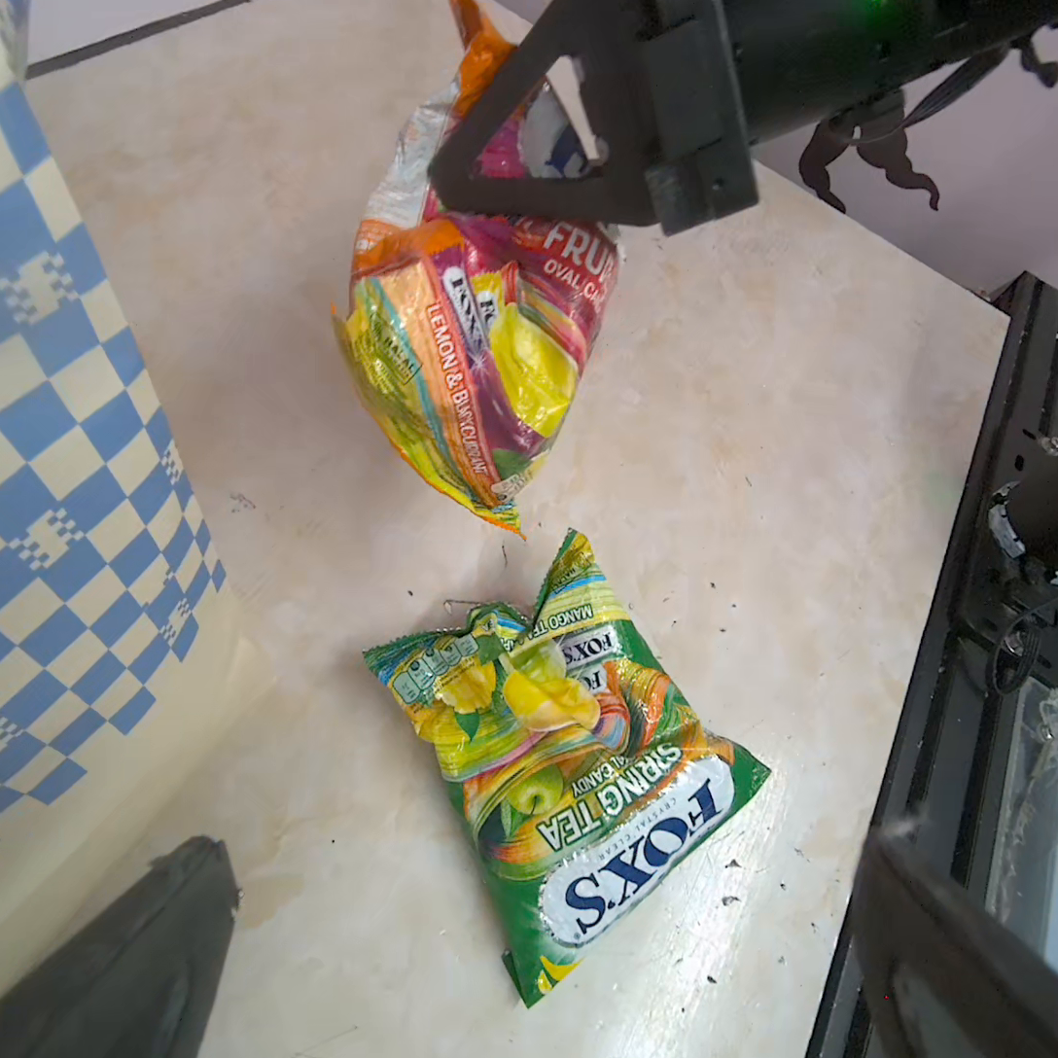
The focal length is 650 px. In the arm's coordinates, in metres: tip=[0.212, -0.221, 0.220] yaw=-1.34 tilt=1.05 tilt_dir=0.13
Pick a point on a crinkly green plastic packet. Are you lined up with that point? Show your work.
Crinkly green plastic packet: pixel (562, 788)
Going straight down, the gripper lands at: (444, 931)
Error right in the image: about 0.041 m
Error up in the image: about 0.045 m
Image right, in the arm's axes = (cos(yaw), sin(yaw)) = (cos(-1.34), sin(-1.34)) = (0.229, -0.973)
Image up, in the arm's axes = (-sin(yaw), cos(yaw)) = (0.973, 0.229)
Move = error right * image right + error up * image up = 0.041 * (0.229, -0.973) + 0.045 * (0.973, 0.229) = (0.053, -0.030) m
Goal = tip + move = (0.212, -0.221) + (0.053, -0.030) = (0.265, -0.251) m
Length of the move = sqrt(0.053^2 + (-0.030)^2) = 0.061 m
Lined up (within 0.02 m)? 0.061 >= 0.02, so no
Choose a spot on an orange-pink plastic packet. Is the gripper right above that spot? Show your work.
Orange-pink plastic packet: pixel (479, 353)
Going straight down, the gripper lands at: (444, 931)
Error right in the image: about -0.008 m (as if seen from straight overhead; perspective puts the point's pixel right of the landing spot)
Error up in the image: about 0.145 m
Image right, in the arm's axes = (cos(yaw), sin(yaw)) = (cos(-1.34), sin(-1.34)) = (0.229, -0.973)
Image up, in the arm's axes = (-sin(yaw), cos(yaw)) = (0.973, 0.229)
Move = error right * image right + error up * image up = -0.008 * (0.229, -0.973) + 0.145 * (0.973, 0.229) = (0.139, 0.041) m
Goal = tip + move = (0.212, -0.221) + (0.139, 0.041) = (0.351, -0.180) m
Length of the move = sqrt(0.139^2 + 0.041^2) = 0.145 m
Lined up (within 0.02 m)? 0.145 >= 0.02, so no
